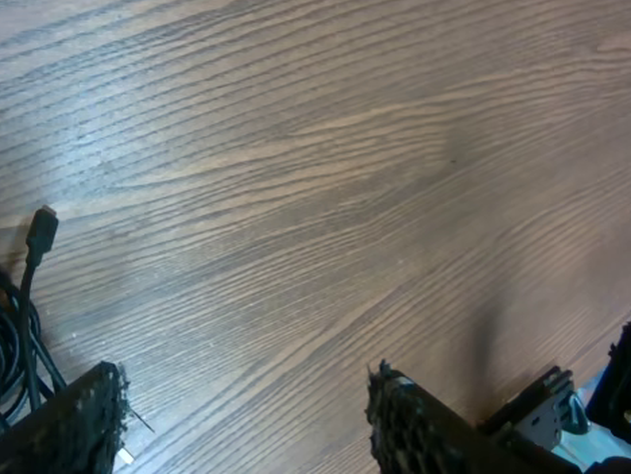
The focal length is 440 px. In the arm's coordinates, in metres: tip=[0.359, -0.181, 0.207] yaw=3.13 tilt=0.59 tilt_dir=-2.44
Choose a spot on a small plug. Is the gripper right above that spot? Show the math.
Small plug: pixel (43, 224)
Going straight down, the gripper lands at: (100, 257)
Gap right in the image ≈ -0.034 m
Gap up in the image ≈ 0.022 m
Image right, in the arm's axes = (cos(yaw), sin(yaw)) = (cos(3.13), sin(3.13)) = (-1.000, 0.012)
Image up, in the arm's axes = (-sin(yaw), cos(yaw)) = (-0.012, -1.000)
Move = gap right × image right + gap up × image up = -0.034 × (-1.000, 0.012) + 0.022 × (-0.012, -1.000) = (0.034, -0.022) m
Goal = tip + move = (0.359, -0.181) + (0.034, -0.022) = (0.393, -0.203) m
Length of the move = √(0.034² + (-0.022)²) = 0.040 m
Lined up (within 0.02 m)? 0.040 ≥ 0.02, so no
